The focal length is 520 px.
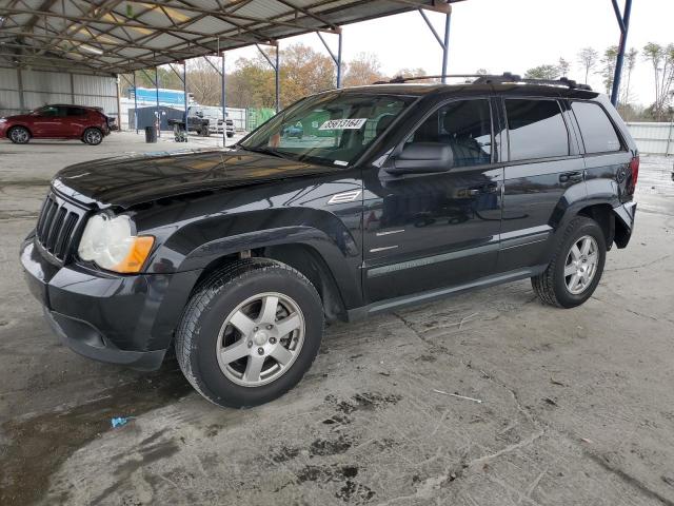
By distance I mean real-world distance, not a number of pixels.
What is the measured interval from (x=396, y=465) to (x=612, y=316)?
9.13ft

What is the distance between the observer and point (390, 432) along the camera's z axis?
252 cm

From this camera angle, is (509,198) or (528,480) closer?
(528,480)

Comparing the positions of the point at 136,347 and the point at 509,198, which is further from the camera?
the point at 509,198

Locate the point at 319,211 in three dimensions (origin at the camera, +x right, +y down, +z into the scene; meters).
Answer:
(-0.09, -0.22, 2.70)

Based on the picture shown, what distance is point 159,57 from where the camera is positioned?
2622 cm

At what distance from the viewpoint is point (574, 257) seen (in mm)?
4148

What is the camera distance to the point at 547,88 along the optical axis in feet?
12.6

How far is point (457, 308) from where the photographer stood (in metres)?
4.22

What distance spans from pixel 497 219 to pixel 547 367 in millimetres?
999

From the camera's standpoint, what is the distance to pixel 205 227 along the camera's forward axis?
2391mm

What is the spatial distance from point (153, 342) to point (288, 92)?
5519 cm

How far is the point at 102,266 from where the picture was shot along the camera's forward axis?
2.35 meters

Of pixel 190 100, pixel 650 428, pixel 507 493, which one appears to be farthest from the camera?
pixel 190 100

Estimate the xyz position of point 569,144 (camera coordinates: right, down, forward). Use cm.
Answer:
(174, -81, 386)

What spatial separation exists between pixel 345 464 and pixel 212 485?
58cm

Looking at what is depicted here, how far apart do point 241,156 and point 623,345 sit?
296cm

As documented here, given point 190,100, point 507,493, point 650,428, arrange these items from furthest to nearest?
point 190,100, point 650,428, point 507,493

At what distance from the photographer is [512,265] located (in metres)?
3.72

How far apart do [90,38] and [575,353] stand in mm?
25845

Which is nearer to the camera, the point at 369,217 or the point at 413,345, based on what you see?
the point at 369,217

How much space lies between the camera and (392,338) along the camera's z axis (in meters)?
3.59

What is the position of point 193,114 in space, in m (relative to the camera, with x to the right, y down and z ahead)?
(-10.29, -9.92, 36.97)
